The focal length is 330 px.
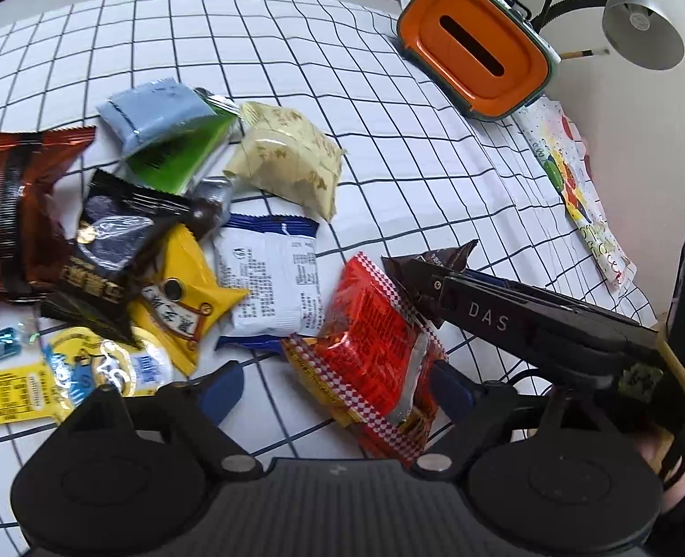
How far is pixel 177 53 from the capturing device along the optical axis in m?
0.20

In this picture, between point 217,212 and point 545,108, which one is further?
point 545,108

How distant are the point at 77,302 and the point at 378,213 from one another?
0.20 m

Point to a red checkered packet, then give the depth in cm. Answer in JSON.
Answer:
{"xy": [371, 358], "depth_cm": 15.3}

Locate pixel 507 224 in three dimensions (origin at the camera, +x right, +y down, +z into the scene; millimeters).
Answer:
(175, -58, 322)

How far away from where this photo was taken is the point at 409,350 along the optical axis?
17.1 cm

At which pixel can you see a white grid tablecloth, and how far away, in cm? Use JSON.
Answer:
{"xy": [385, 166], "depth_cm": 25.8}

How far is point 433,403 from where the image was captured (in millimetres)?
166

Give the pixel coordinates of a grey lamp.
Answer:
(643, 28)

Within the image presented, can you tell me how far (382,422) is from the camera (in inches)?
5.71

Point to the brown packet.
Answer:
(434,260)

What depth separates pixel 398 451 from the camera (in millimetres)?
144

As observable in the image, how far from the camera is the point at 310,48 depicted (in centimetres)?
27.5

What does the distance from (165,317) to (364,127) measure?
0.22m

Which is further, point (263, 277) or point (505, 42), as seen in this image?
point (505, 42)

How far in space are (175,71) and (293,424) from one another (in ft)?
0.85

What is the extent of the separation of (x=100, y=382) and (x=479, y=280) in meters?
0.19

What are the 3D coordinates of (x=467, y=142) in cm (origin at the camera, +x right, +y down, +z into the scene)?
(14.2, -15.5, 33.9)

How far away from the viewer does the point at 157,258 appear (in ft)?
0.47

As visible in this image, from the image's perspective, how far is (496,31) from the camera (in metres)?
0.27
